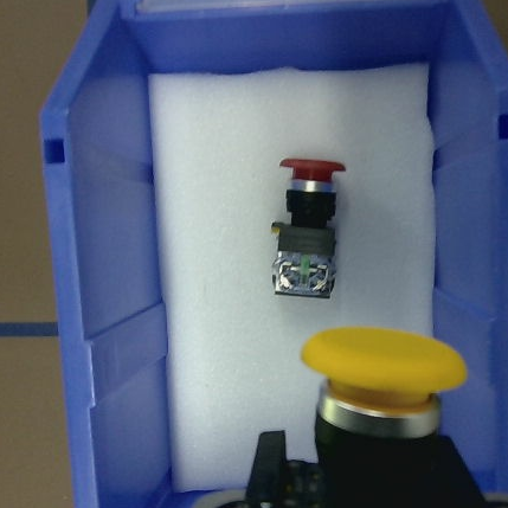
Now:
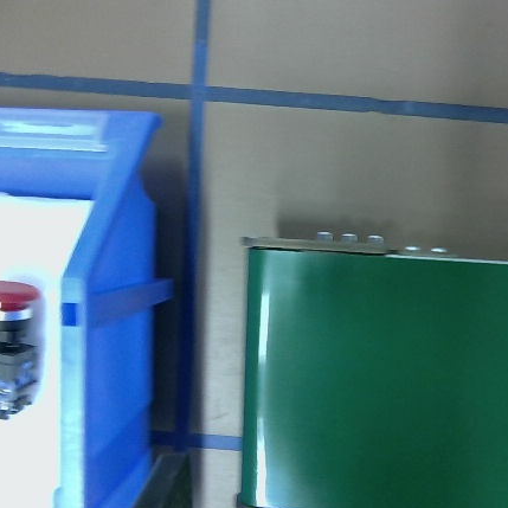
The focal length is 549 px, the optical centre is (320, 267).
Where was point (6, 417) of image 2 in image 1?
[328, 296]
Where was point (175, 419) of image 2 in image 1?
hidden
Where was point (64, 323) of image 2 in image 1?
[502, 137]
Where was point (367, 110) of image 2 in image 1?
out of view
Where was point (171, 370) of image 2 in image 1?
hidden
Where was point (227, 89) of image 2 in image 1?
out of view
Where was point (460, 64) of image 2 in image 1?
out of view
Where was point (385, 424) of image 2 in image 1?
out of view
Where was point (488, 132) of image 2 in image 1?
out of view
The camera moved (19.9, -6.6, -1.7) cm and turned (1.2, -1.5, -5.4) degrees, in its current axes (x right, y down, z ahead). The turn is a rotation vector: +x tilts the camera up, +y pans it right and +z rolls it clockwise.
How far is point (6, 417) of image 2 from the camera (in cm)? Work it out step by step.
Same point in image 1: (328, 296)
Lens distortion: small
With the camera's turn undone = (328, 296) rotated by (-1.2, 1.5, 5.4) degrees = (339, 309)
Parallax in x = 339 − 6 = 333 px
Pixels from centre = 339 − 320 = 19 px
Depth = (focal length × move right − pixels from centre × move ahead) / parallax = (549 × 19.9 − 19 × (-1.7)) / 333 = (10925.1 − (-32.3)) / 333 = 10957.4 / 333 = 32.9 cm
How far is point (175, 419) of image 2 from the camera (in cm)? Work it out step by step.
Same point in image 1: hidden, so can't triangulate
Depth ≈ 38.4 cm
